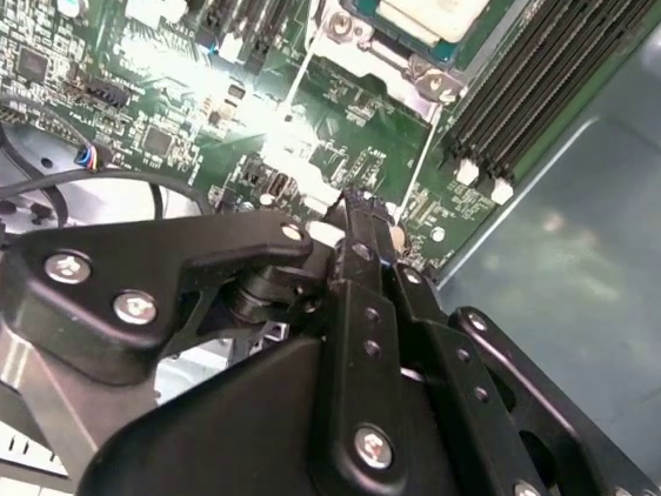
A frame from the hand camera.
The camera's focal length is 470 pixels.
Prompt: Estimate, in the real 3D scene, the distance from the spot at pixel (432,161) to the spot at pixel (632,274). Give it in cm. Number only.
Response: 10.0

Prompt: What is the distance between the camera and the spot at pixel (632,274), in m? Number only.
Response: 0.158

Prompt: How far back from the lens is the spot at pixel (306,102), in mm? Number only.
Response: 208

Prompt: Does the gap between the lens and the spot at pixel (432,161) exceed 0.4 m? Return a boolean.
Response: false

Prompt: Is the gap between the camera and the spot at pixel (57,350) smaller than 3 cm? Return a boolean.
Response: false

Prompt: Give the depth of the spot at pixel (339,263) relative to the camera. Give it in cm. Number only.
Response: 11.3

